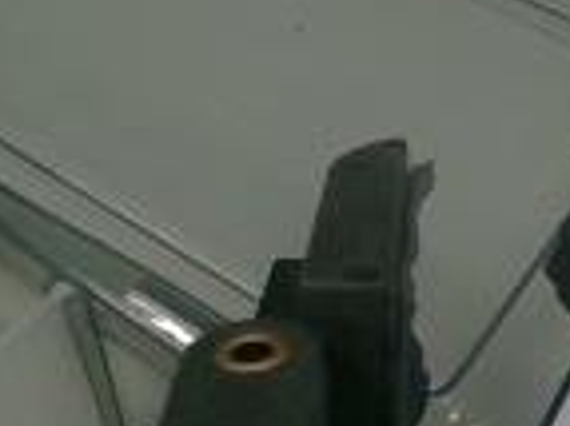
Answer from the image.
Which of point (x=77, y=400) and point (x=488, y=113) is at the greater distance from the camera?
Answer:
point (x=488, y=113)
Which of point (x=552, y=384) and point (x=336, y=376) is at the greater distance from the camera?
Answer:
point (x=552, y=384)
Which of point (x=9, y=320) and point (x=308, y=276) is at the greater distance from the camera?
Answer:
point (x=9, y=320)
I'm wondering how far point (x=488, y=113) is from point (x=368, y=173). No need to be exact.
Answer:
0.09 m
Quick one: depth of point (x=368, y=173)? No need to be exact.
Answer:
0.10 m
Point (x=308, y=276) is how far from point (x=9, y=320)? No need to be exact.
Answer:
0.08 m
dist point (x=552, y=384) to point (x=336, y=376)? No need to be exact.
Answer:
0.07 m
